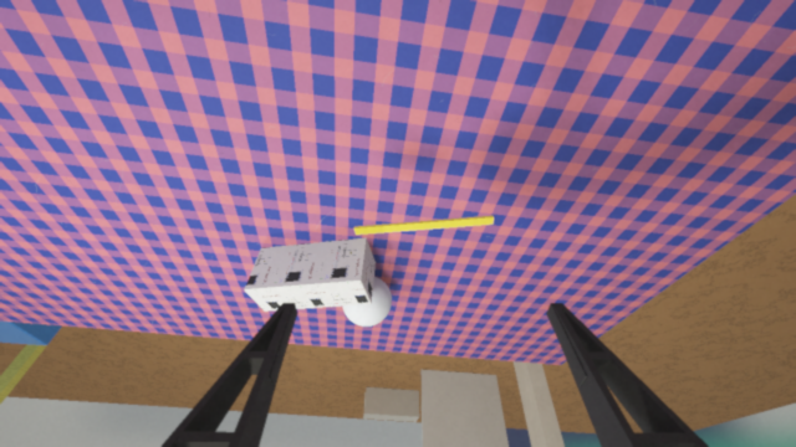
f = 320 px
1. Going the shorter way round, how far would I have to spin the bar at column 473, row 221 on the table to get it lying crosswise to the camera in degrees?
8
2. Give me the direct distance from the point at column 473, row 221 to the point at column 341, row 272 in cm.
16.0
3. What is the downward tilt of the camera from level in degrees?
44
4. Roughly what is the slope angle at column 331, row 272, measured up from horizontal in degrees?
90
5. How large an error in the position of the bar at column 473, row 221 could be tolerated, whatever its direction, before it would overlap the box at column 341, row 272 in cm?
1.0
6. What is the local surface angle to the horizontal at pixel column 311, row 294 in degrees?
0
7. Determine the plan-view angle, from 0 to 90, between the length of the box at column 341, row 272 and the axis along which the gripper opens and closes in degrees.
10
